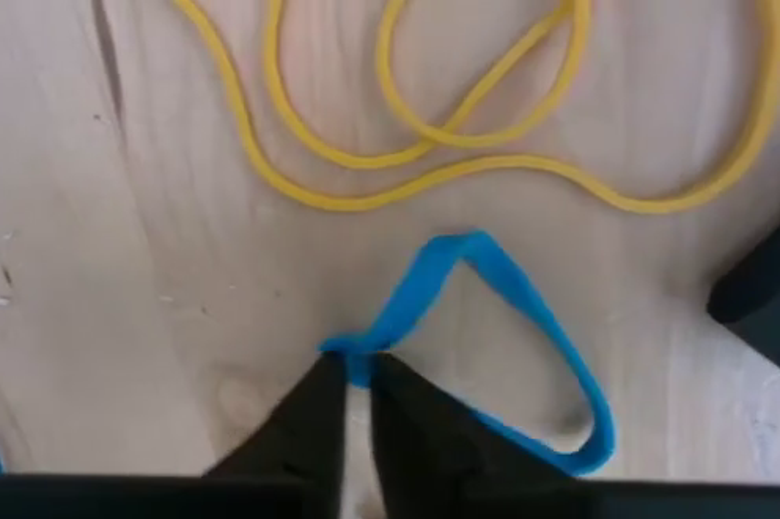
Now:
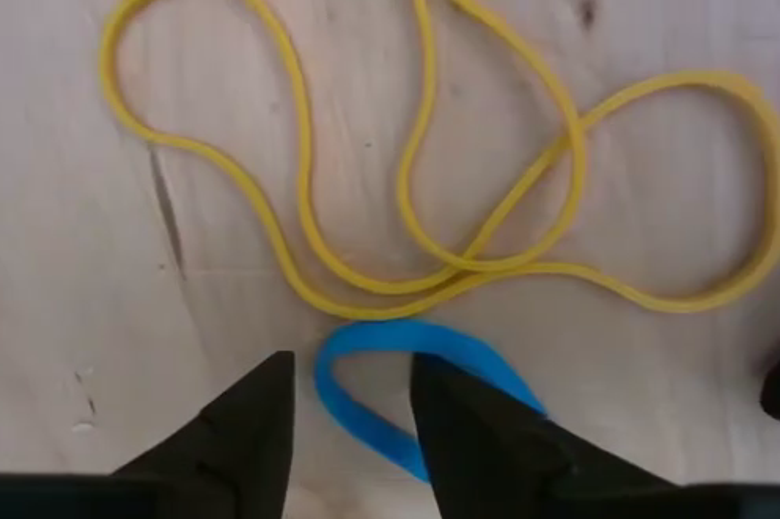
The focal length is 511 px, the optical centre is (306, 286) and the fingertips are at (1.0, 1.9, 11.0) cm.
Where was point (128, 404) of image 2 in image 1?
[51, 279]
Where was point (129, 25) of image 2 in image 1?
out of view
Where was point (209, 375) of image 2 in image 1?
[147, 249]
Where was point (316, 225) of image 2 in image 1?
[282, 81]
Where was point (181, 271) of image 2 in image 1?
[120, 122]
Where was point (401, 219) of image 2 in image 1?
[378, 83]
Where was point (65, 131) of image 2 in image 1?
out of view
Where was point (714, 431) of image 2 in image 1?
[656, 340]
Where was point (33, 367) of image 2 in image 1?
out of view
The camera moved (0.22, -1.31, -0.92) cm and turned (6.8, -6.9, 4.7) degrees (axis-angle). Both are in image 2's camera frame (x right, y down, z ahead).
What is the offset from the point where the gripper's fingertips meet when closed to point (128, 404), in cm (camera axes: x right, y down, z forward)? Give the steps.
Match in image 1: (51, 279)
Lens distortion: small
With the camera's turn undone = (51, 279) rotated by (-6.8, 6.9, -4.7) degrees = (125, 356)
Disparity in y = 356 - 404 = -48 px
Pixels from centre = 356 - 286 = 70 px
Depth = (focal length · move down - pixels from centre · move ahead) / disparity = (511 · (-1.31) - 70 · (-0.92)) / (-48) = (-669.41 - (-64.4)) / (-48) = -605.01 / (-48) = 12.6 cm
Right of the camera = (x - centre x) · depth / focal length = (128 - 306) · 12.6 / 511 = -4.4 cm
Down from the camera = (y - centre y) · depth / focal length = (404 - 286) · 12.6 / 511 = 2.9 cm
From the fingertips = (right, down, depth) - fingertips = (-4.4, 2.9, 12.6) - (1.0, 1.9, 11.0) = (-5.4, 1.0, 1.6) cm
Between the fingers? no
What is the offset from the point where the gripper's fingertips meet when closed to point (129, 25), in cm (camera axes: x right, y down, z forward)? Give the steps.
Match in image 1: out of view, so can't triangulate
Depth ≈ 10.0 cm
Right of the camera = (x - centre x) · depth / focal length = (129 - 306) · 10.0 / 511 = -3.5 cm
Down from the camera = (y - centre y) · depth / focal length = (25 - 286) · 10.0 / 511 = -5.1 cm
From the fingertips = (right, down, depth) - fingertips = (-3.5, -5.1, 10.0) - (1.0, 1.9, 11.0) = (-4.5, -7.0, -1.0) cm
Between the fingers? no
